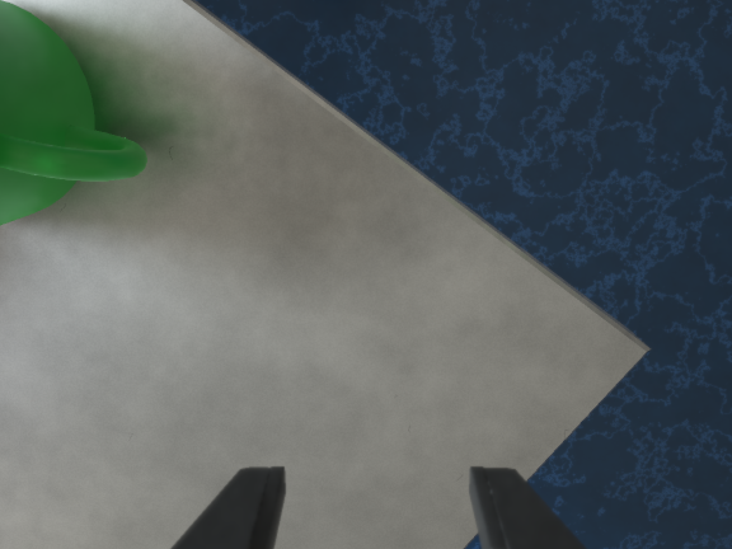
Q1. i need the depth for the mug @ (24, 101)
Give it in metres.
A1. 0.211 meters

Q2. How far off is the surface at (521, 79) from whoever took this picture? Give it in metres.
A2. 1.116 meters

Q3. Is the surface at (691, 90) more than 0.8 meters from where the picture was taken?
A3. Yep

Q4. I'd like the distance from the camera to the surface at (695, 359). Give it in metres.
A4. 1.258 meters

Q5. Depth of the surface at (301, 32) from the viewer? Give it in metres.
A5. 1.095 meters

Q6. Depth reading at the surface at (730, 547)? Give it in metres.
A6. 1.374 meters

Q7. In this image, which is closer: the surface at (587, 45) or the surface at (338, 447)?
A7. The surface at (338, 447)

